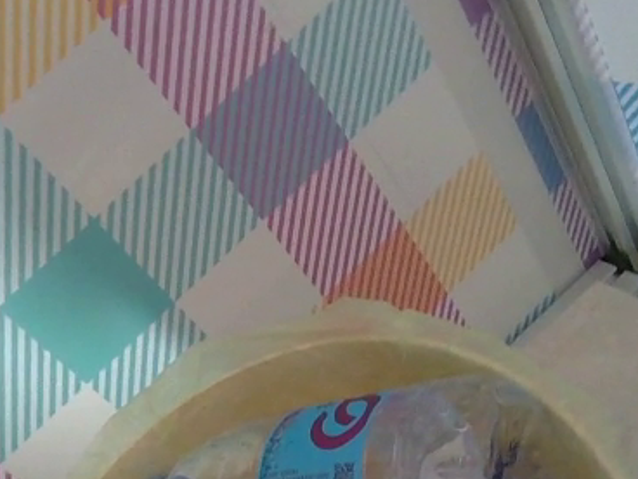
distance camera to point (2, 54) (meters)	0.388
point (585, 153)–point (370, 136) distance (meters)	0.196
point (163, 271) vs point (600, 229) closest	point (163, 271)
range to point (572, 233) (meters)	0.665
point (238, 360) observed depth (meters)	0.324
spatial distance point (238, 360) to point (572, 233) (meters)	0.440
